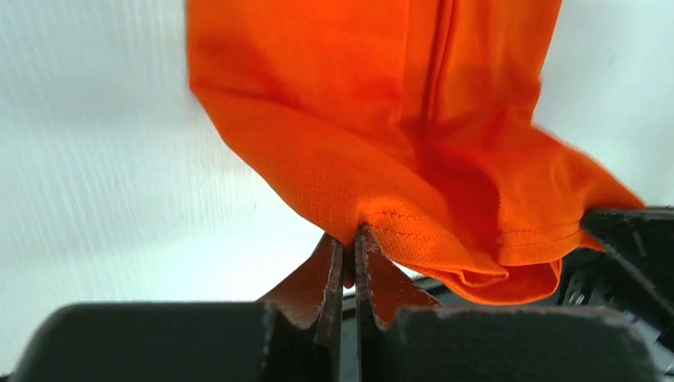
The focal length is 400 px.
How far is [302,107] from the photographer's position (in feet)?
0.696

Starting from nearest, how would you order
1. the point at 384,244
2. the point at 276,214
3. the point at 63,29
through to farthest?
the point at 384,244 < the point at 63,29 < the point at 276,214

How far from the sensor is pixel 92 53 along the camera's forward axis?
0.189m

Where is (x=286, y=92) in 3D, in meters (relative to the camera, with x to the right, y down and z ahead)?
(-0.026, -0.051, 0.208)

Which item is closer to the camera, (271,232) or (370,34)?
(370,34)

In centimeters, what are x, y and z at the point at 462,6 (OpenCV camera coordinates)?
(7.2, -10.6, 22.7)

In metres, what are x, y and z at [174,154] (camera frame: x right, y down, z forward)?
(-0.087, -0.020, 0.220)

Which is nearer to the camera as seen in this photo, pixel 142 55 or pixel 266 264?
pixel 142 55

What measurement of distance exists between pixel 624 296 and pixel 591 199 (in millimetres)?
288

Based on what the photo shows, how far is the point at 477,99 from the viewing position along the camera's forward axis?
0.255 metres

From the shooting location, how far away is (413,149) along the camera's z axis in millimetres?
244

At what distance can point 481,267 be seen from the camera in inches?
6.89

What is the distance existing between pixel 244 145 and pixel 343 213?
0.232 feet

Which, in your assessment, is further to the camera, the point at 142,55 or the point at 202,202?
the point at 202,202

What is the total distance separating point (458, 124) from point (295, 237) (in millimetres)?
128

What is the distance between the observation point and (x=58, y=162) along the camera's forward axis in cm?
20.3

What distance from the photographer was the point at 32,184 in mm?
203

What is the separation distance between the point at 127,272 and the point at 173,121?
0.307 ft

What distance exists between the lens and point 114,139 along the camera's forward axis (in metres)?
0.208

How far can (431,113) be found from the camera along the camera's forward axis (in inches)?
9.67

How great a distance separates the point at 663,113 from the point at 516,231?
28.9cm

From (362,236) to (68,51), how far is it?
6.37 inches

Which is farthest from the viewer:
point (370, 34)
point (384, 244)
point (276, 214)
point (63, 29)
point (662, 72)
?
point (662, 72)
